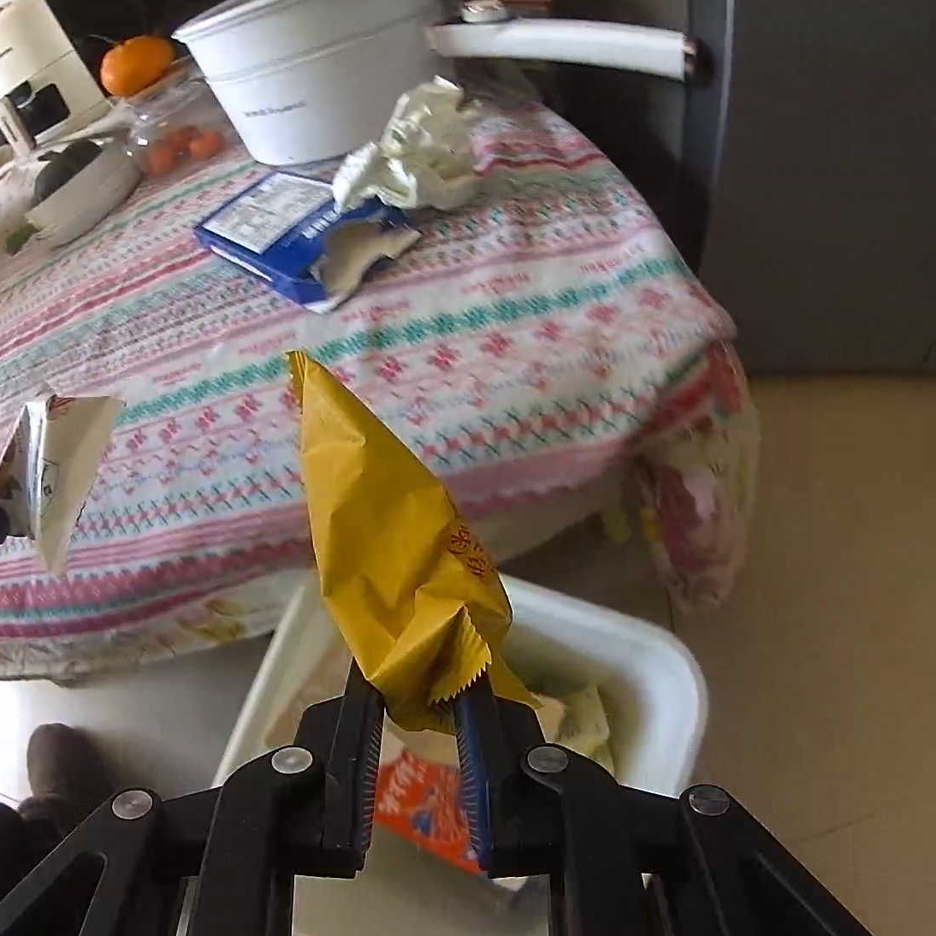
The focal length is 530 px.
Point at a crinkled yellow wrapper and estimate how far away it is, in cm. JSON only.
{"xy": [391, 541], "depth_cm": 11.0}
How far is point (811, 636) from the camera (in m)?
0.423
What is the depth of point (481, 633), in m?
0.105
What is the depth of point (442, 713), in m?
0.102
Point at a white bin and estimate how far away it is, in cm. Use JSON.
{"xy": [656, 652], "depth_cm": 23.5}
